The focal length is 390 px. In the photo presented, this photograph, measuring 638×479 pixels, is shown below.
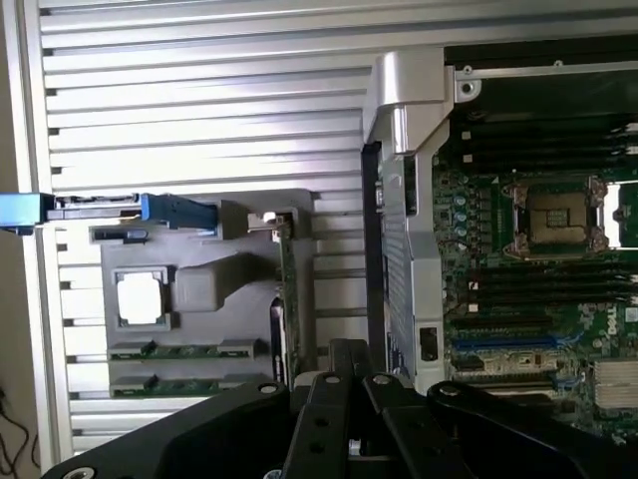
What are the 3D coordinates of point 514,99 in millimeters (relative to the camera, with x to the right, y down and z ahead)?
(142, -105, 282)

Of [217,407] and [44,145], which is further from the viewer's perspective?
[44,145]

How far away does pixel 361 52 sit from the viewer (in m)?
0.386

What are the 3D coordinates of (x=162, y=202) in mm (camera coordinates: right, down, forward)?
(-97, -26, 244)

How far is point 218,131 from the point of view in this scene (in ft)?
1.308

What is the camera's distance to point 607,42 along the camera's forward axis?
214 mm

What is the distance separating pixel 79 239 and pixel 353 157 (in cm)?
29.8

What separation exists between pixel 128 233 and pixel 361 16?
1.030ft

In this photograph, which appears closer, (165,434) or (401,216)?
(165,434)

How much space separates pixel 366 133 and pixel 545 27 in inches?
8.78

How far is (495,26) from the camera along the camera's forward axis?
1.232ft

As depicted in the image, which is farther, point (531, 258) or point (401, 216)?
point (531, 258)

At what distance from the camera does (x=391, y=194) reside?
29.4 centimetres

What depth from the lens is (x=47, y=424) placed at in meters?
0.418

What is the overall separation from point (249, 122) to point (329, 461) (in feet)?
1.215

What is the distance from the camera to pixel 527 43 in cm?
21.6

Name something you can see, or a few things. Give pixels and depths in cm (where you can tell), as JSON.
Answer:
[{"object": "gpu", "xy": [286, 284], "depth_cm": 32.3}, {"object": "computer case", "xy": [399, 249]}, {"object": "grey holder", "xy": [203, 288], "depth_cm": 25.4}]

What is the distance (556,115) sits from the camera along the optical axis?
0.350 meters
